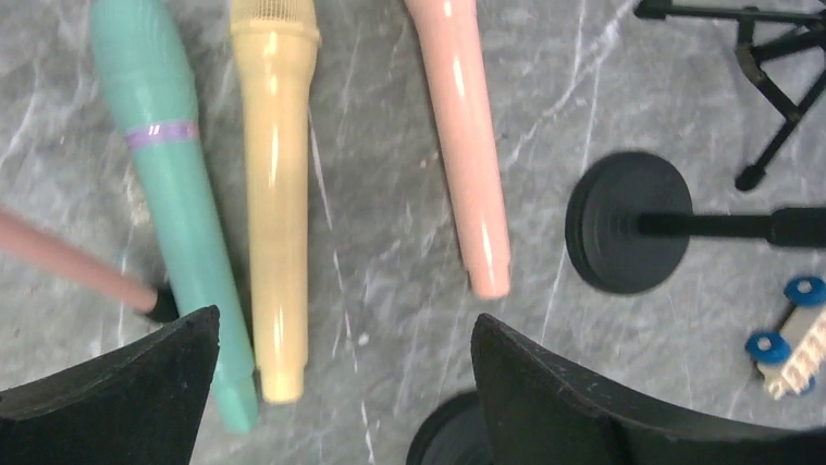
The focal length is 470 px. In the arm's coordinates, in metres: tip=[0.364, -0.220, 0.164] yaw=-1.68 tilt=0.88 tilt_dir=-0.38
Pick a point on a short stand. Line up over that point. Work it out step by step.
Short stand: at (804, 37)
Going straight down, the gripper lands at: (286, 283)
Error right in the image ≈ 0.347 m
Error up in the image ≈ 0.167 m
Image right, in the arm's axes = (cos(yaw), sin(yaw)) = (cos(-1.68), sin(-1.68)) = (-0.109, -0.994)
Image up, in the arm's axes = (-sin(yaw), cos(yaw)) = (0.994, -0.109)
Move = error right · image right + error up · image up = 0.347 · (-0.109, -0.994) + 0.167 · (0.994, -0.109) = (0.128, -0.363) m
New position = tip + move = (0.364, -0.220) + (0.128, -0.363) = (0.492, -0.583) m
Distance to move = √(0.128² + (-0.363)²) = 0.385 m
Already lined up (within 0.02 m)? 0.385 ≥ 0.02, so no
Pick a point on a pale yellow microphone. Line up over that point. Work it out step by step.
Pale yellow microphone: at (273, 24)
Going straight down, the gripper lands at: (286, 283)
Error right in the image ≈ -0.011 m
Error up in the image ≈ 0.130 m
Image right, in the arm's axes = (cos(yaw), sin(yaw)) = (cos(-1.68), sin(-1.68)) = (-0.109, -0.994)
Image up, in the arm's axes = (-sin(yaw), cos(yaw)) = (0.994, -0.109)
Move = error right · image right + error up · image up = -0.011 · (-0.109, -0.994) + 0.130 · (0.994, -0.109) = (0.130, -0.003) m
New position = tip + move = (0.364, -0.220) + (0.130, -0.003) = (0.494, -0.223) m
Distance to move = √(0.130² + (-0.003)²) = 0.130 m
Already lined up (within 0.02 m)? 0.130 ≥ 0.02, so no
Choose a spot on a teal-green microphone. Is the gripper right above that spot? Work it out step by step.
Teal-green microphone: at (142, 60)
Going straight down, the gripper lands at: (286, 283)
Error right in the image ≈ -0.071 m
Error up in the image ≈ 0.108 m
Image right, in the arm's axes = (cos(yaw), sin(yaw)) = (cos(-1.68), sin(-1.68)) = (-0.109, -0.994)
Image up, in the arm's axes = (-sin(yaw), cos(yaw)) = (0.994, -0.109)
Move = error right · image right + error up · image up = -0.071 · (-0.109, -0.994) + 0.108 · (0.994, -0.109) = (0.115, 0.059) m
New position = tip + move = (0.364, -0.220) + (0.115, 0.059) = (0.479, -0.161) m
Distance to move = √(0.115² + 0.059²) = 0.129 m
Lined up (within 0.02 m)? 0.129 ≥ 0.02, so no
